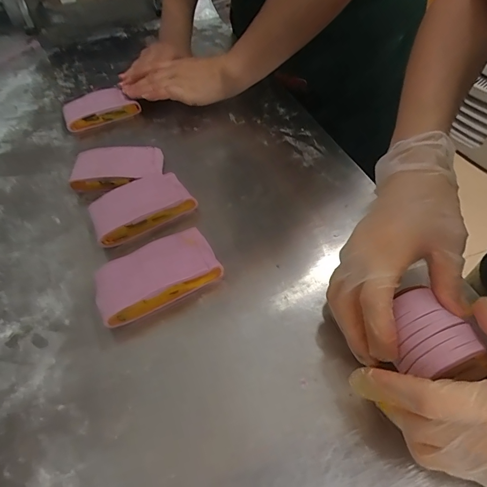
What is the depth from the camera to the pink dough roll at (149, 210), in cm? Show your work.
Edges: (94, 230), (184, 186)
True size across the view ≈ 10.9 cm
Size in pixels = sqrt((184 - 94)^2 + (230 - 186)^2) = 100 px
Focal length ≈ 360 px
Distance from the camera = focal length * true size / size in pixels = 360 * 10.9 / 100 = 39.2 cm
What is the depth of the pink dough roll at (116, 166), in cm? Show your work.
Edges: (72, 171), (163, 165)
True size across the view ≈ 11.1 cm
Size in pixels = sqrt((163 - 72)^2 + (171 - 165)^2) = 91 px
Distance from the camera = focal length * true size / size in pixels = 360 * 11.1 / 91 = 43.9 cm
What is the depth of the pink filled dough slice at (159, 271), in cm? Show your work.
Edges: (96, 304), (212, 249)
True size across the view ≈ 11.7 cm
Size in pixels = sqrt((212 - 96)^2 + (304 - 249)^2) = 128 px
Distance from the camera = focal length * true size / size in pixels = 360 * 11.7 / 128 = 32.9 cm
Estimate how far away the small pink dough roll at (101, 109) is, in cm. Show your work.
Edges: (66, 126), (139, 104)
True size across the view ≈ 11.5 cm
Size in pixels = sqrt((139 - 66)^2 + (126 - 104)^2) = 76 px
Distance from the camera = focal length * true size / size in pixels = 360 * 11.5 / 76 = 54.5 cm
